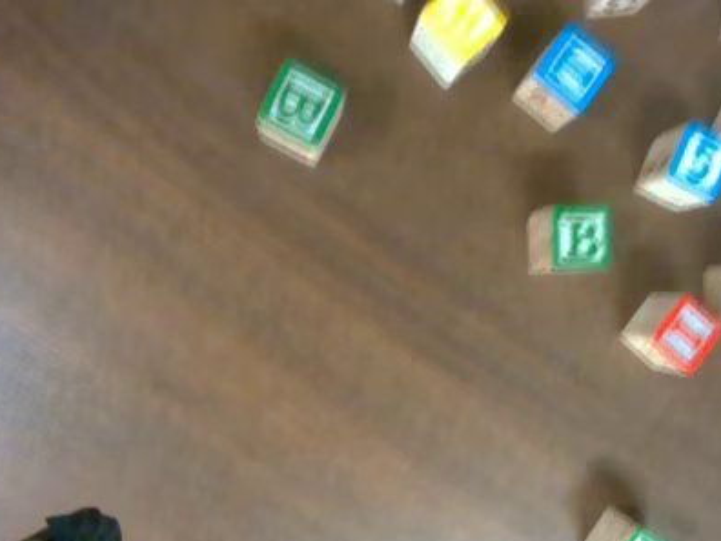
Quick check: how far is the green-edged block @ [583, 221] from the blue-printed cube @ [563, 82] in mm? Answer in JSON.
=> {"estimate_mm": 66}
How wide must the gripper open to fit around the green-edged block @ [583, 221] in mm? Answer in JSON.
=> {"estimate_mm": 29}
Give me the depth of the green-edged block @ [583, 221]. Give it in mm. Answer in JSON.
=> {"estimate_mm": 287}
